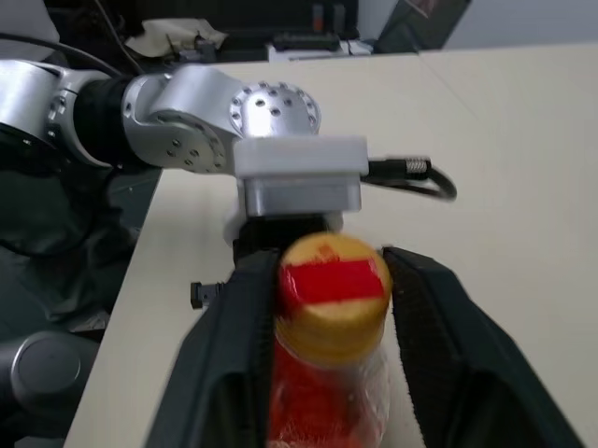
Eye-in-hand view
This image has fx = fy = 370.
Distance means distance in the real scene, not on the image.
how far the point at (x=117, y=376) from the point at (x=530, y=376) 26.8 centimetres
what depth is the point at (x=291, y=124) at 19.6 centimetres
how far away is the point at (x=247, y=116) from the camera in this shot 20.2 centimetres
